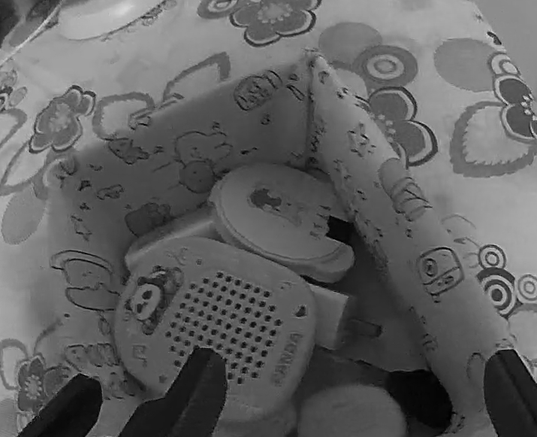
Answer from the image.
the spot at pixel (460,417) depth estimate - 17.5 cm
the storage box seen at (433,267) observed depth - 15.7 cm
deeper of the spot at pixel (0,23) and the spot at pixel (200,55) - the spot at pixel (0,23)
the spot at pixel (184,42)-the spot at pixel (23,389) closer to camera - the spot at pixel (23,389)
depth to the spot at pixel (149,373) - 19.0 cm
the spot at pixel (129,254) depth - 24.8 cm
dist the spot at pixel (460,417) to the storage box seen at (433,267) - 7.6 cm
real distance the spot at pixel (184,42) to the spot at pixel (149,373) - 32.5 cm
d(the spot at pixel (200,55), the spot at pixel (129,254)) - 22.4 cm
